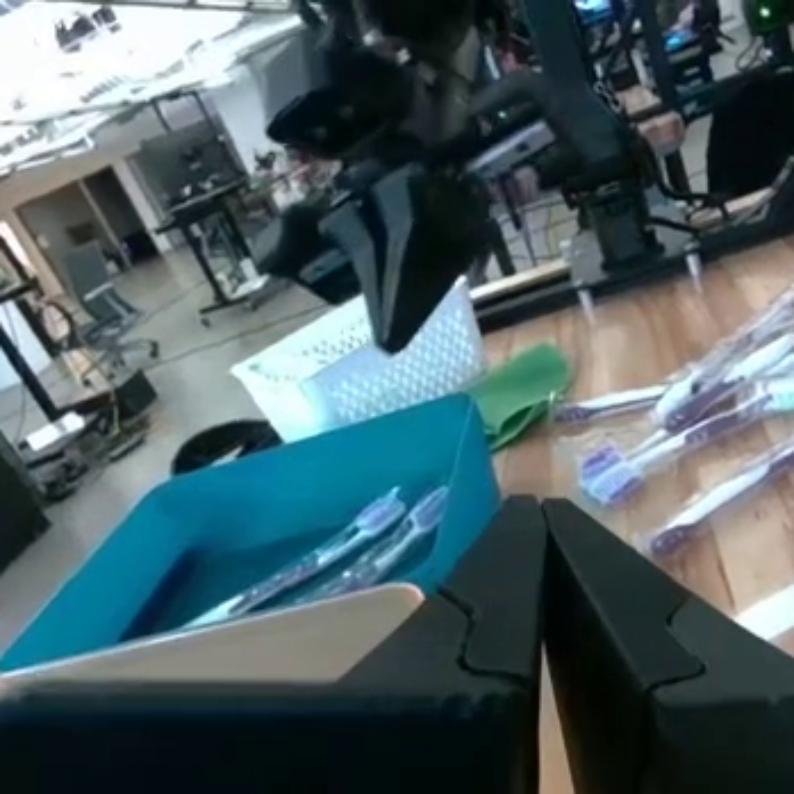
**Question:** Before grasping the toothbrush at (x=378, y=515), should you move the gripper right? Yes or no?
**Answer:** No.

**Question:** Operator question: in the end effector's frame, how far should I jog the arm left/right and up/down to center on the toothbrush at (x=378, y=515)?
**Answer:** 0.076 m to the left, then 0.168 m down.

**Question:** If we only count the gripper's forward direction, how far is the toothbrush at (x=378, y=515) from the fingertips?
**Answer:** About 0.332 m.

